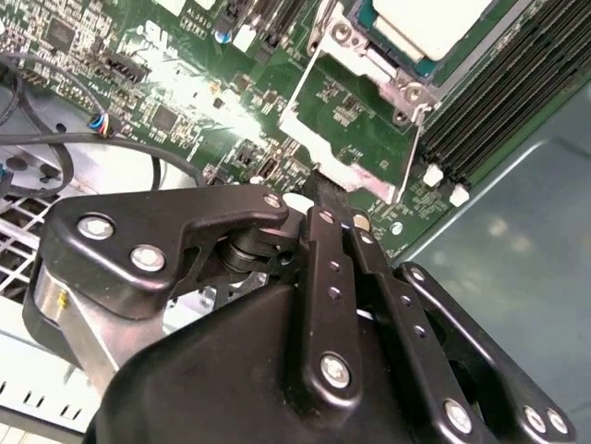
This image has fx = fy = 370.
### depth of point column 392, row 69
(in cm)
17.4 centimeters

### Of point column 218, row 128 and point column 548, row 315, which has the smaller depth?
point column 218, row 128

### Taking depth into account, what's the distance between point column 129, row 99 and point column 556, row 119 in cm?
22.0 centimeters

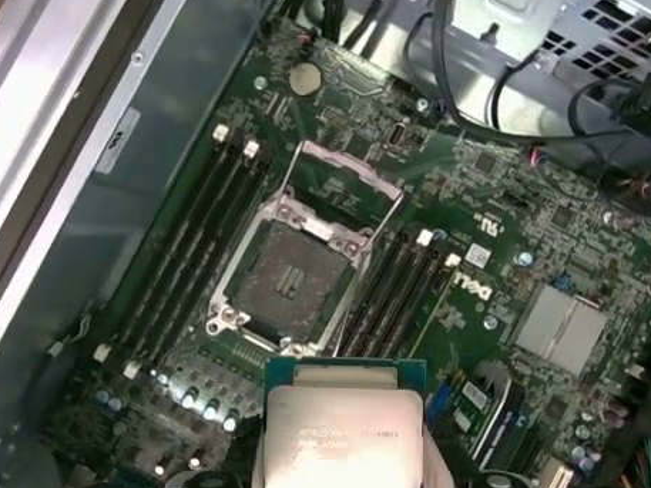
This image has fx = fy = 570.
### depth of point column 111, row 174
(in cm)
24.6 centimeters

### Of point column 425, row 115 and point column 100, row 192, which has the smaller depth?
point column 100, row 192

### Taking depth into account, what's the distance between point column 111, row 174 and point column 100, row 192 in cm?
1.0 centimeters

